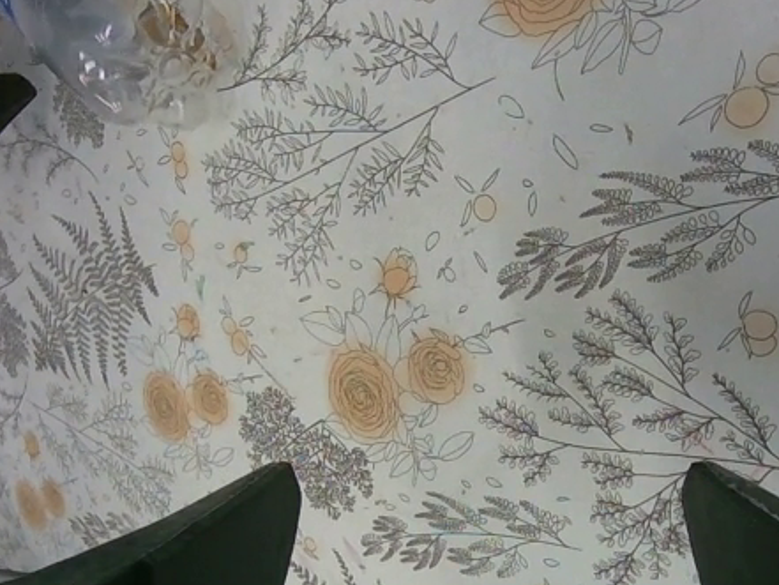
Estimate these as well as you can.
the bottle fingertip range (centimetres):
21.9
